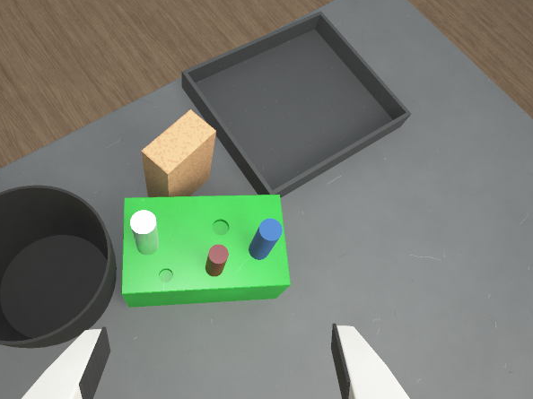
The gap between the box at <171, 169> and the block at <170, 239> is 0.004 m.
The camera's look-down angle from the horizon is 65°.
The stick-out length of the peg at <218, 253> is 0.036 m.
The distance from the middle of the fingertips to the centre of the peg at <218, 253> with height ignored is 0.066 m.
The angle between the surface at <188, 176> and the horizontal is 90°.
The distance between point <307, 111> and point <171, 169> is 0.186 m.
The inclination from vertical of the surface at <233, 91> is 90°.
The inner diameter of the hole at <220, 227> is 0.012 m.
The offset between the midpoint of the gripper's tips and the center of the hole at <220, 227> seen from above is 0.096 m.
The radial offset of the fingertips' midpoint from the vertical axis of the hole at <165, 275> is 0.063 m.
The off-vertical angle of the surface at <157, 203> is 90°.
